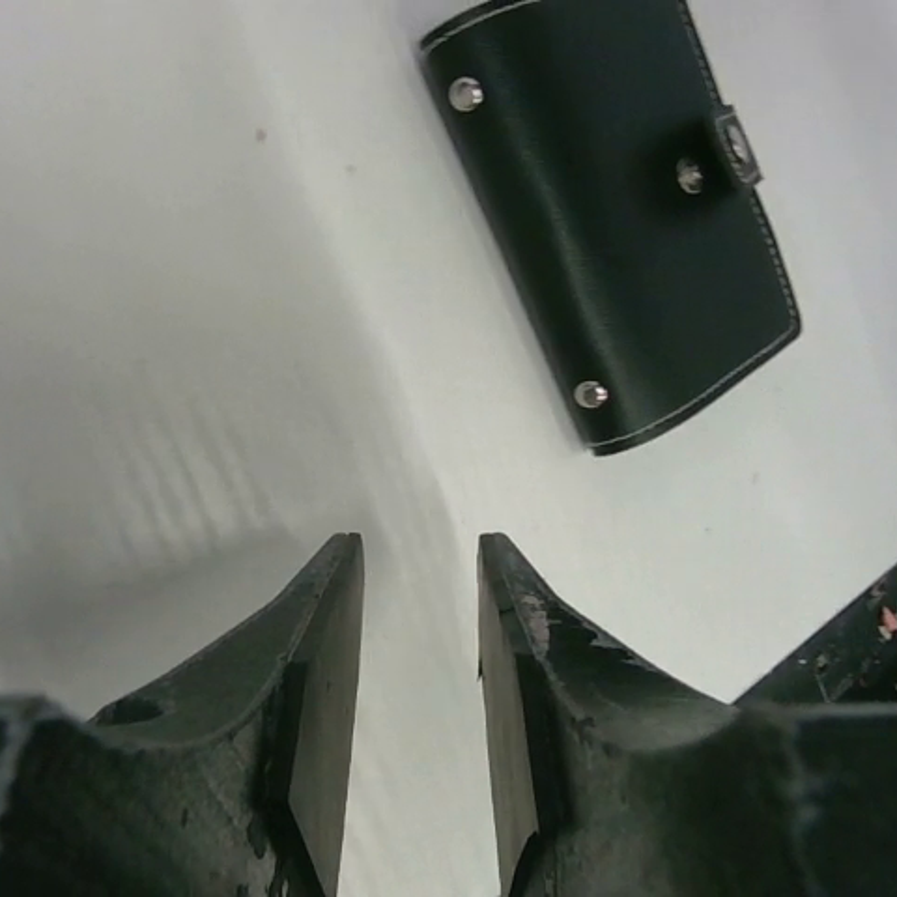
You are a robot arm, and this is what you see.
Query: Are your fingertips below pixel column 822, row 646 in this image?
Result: No.
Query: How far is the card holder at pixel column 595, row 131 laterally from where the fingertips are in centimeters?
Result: Maybe 4 centimetres to the right.
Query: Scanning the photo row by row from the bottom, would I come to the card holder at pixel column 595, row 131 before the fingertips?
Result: No.
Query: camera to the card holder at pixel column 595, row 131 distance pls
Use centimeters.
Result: 19 centimetres from the camera.
